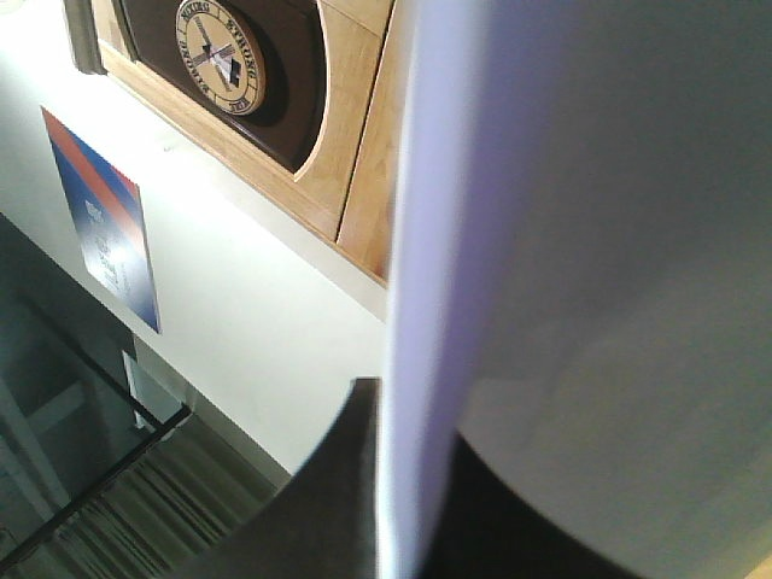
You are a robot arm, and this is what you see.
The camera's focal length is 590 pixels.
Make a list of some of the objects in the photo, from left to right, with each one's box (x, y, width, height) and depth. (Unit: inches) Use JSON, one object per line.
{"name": "blue poster", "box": [42, 109, 117, 223], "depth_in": 54.5}
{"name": "wooden clock", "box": [90, 0, 308, 277], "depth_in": 32.9}

